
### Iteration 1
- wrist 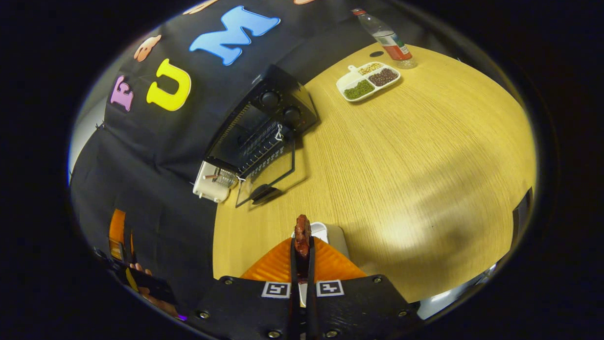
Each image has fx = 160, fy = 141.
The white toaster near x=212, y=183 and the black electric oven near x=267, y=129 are 36.3 centimetres apart.
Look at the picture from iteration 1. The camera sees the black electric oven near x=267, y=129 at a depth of 47.7 centimetres.
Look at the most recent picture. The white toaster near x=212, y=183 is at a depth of 59.4 centimetres.

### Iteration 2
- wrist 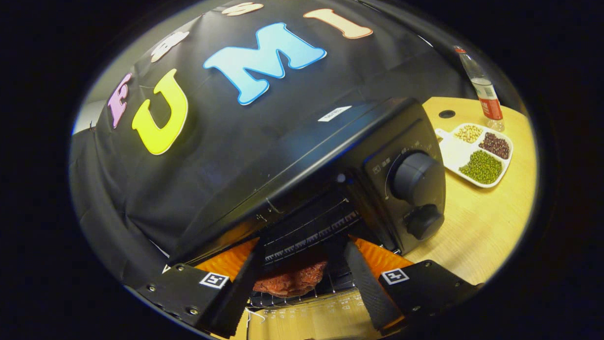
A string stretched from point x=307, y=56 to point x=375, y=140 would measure 47.9 centimetres.
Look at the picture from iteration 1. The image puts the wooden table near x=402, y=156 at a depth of 18.3 centimetres.
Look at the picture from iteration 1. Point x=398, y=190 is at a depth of 16.9 centimetres.
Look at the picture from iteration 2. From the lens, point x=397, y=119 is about 7.1 centimetres away.
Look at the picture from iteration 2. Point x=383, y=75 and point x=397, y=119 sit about 48.6 centimetres from each other.
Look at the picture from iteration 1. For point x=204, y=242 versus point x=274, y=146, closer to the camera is point x=274, y=146.
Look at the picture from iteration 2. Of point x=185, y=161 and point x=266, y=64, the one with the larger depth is point x=185, y=161.
